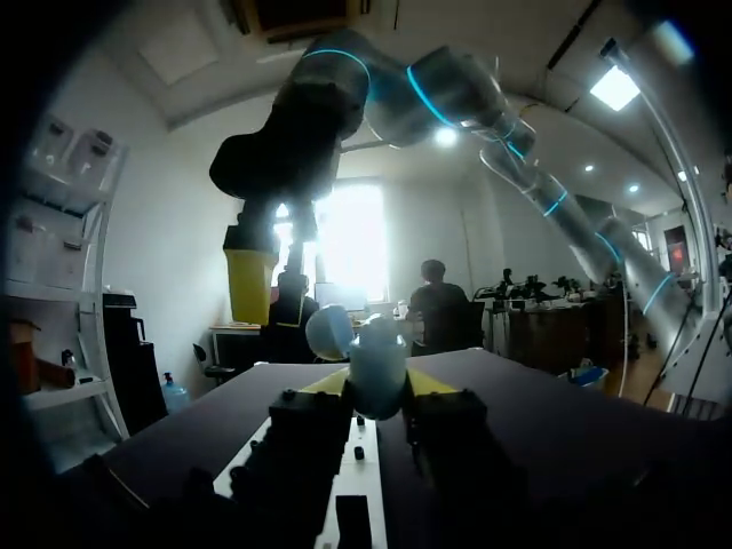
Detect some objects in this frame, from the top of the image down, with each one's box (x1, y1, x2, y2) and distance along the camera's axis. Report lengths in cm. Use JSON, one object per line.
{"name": "computer monitor", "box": [315, 283, 367, 311], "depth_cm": 252.8}
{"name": "office chair", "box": [419, 302, 485, 355], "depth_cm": 167.6}
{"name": "office chair", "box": [193, 343, 238, 387], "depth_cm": 147.1}

